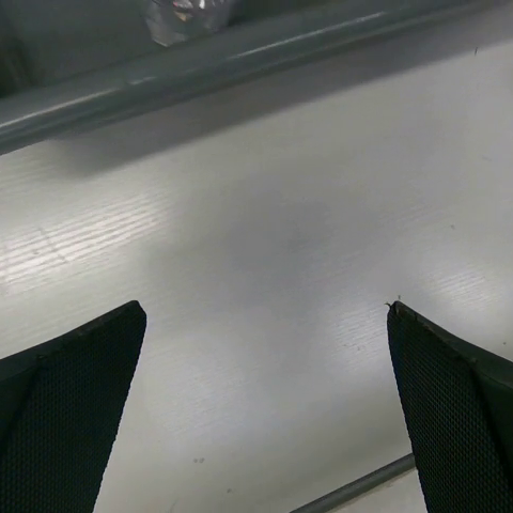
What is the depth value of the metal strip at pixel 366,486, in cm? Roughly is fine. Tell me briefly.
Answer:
Looks like 38 cm.
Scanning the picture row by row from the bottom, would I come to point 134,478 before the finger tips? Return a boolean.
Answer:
True.
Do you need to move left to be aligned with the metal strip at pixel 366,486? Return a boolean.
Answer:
False
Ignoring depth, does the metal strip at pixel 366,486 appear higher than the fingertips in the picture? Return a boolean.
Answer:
False.
